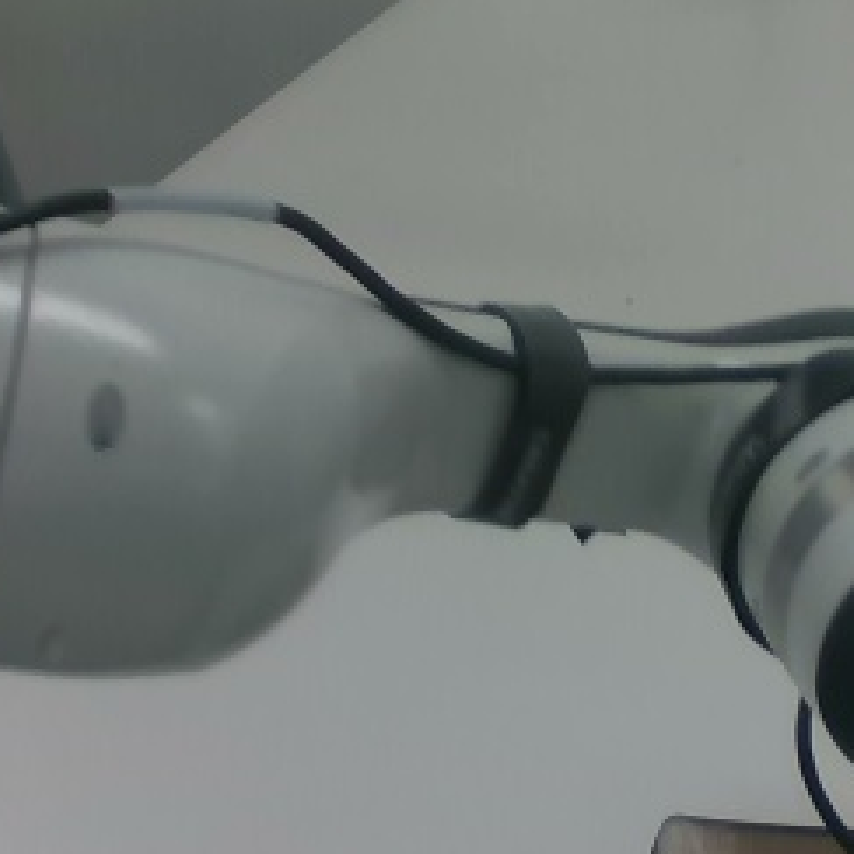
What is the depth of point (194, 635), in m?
0.494
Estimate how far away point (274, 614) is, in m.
0.516
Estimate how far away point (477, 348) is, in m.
0.601
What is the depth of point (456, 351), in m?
0.595
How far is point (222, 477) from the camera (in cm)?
47.7
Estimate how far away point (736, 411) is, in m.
0.634
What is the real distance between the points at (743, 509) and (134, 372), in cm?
20.7
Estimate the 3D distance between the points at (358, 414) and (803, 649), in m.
0.136
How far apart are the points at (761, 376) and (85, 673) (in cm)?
23.0
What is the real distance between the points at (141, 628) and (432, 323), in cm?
14.1
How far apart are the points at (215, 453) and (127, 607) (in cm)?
4.1
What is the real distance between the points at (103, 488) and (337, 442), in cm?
6.5
